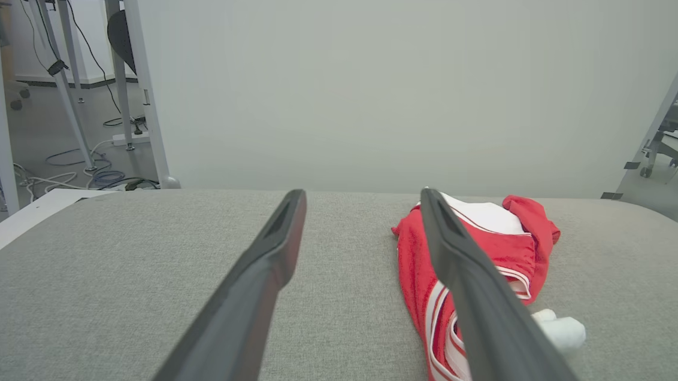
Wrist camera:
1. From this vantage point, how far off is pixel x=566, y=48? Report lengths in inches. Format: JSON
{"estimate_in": 22.8}
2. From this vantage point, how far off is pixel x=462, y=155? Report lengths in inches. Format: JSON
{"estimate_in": 27.7}
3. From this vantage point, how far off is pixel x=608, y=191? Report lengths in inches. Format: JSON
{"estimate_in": 29.6}
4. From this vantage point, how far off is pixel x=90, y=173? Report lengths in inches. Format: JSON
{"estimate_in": 48.7}
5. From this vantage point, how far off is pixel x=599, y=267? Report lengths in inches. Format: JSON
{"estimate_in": 13.9}
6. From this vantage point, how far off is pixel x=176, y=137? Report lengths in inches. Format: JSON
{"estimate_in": 27.4}
